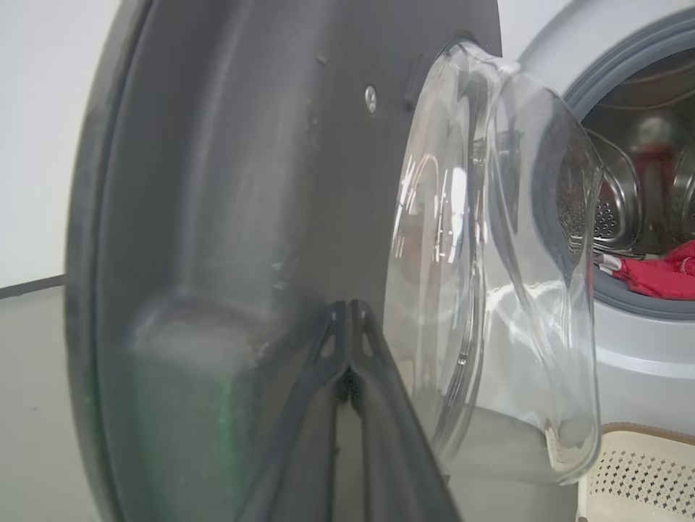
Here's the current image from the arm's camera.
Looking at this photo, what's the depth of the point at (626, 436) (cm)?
47.9 cm from the camera.
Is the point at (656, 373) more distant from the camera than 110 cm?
Nope
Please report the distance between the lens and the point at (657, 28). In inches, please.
12.5 in or so.
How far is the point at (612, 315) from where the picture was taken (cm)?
Somewhere near 46.9 cm.
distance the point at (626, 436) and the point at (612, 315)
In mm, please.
It's about 172 mm.
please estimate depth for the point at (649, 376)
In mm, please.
Around 460 mm.
